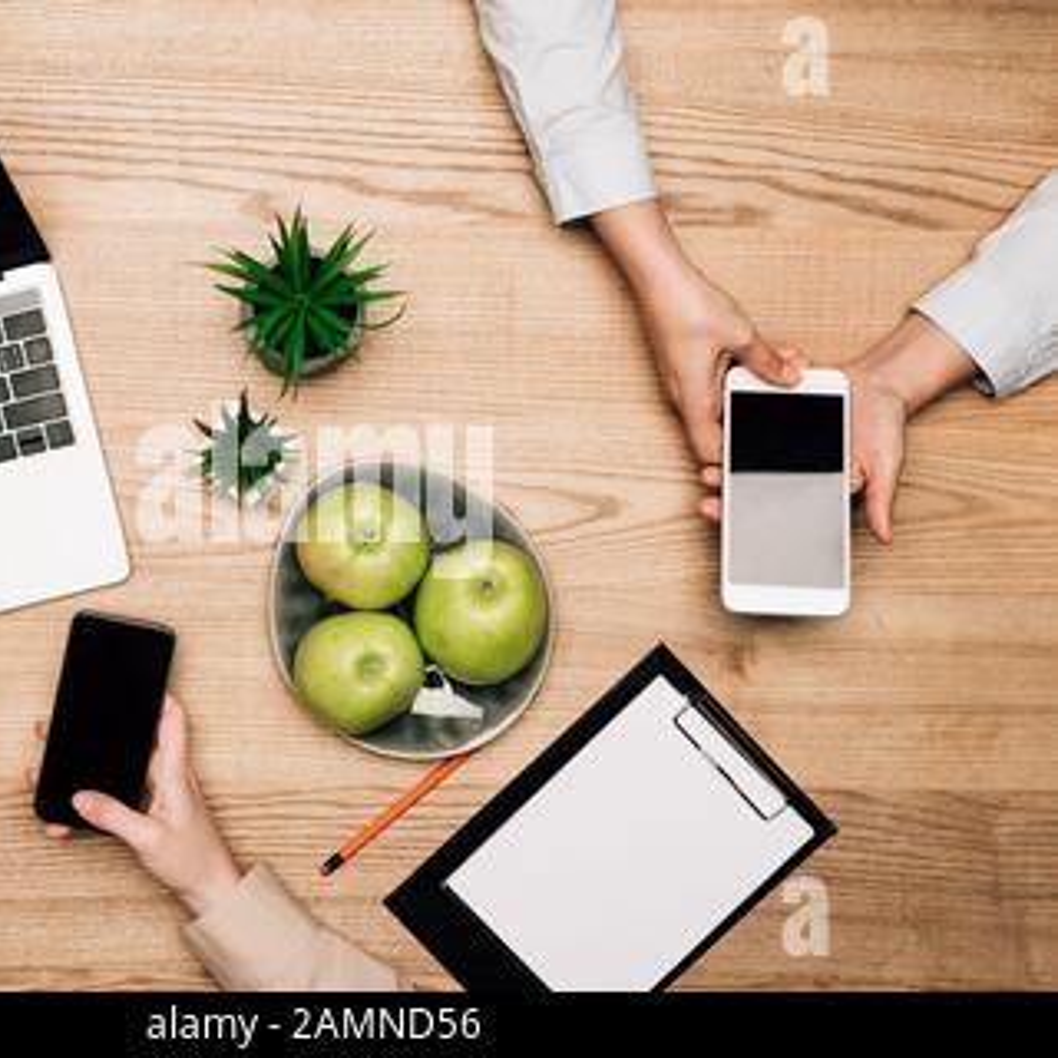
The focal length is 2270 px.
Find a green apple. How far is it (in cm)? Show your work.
Position in the image: (481, 613)
Edge pixels: (467, 682), (494, 540)
Apparent size = √((494 - 467)² + (682 - 540)²) = 145 px
True size ≈ 8.5 cm
Depth = focal length · true size / apparent size = 2270 · 8.5 / 145 = 133.1 cm
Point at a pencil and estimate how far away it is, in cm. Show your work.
Position in the image: (395, 811)
Edge pixels: (322, 874), (471, 752)
Apparent size = √((471 - 322)² + (874 - 752)²) = 193 px
True size ≈ 11.8 cm
Depth = focal length · true size / apparent size = 2270 · 11.8 / 193 = 138.8 cm
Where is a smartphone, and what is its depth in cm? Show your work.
Position in the image: (785, 497)
Edge pixels: (785, 613), (805, 371)
Apparent size = √((805 - 785)² + (613 - 371)²) = 243 px
True size ≈ 14.5 cm
Depth = focal length · true size / apparent size = 2270 · 14.5 / 243 = 135.5 cm
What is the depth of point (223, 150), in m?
1.41
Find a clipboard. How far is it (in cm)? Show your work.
Position in the image: (616, 848)
Edge pixels: (431, 950), (768, 758)
Apparent size = √((768 - 431)² + (950 - 758)²) = 388 px
True size ≈ 23.7 cm
Depth = focal length · true size / apparent size = 2270 · 23.7 / 388 = 138.7 cm
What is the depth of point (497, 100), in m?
1.42
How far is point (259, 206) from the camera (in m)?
1.41
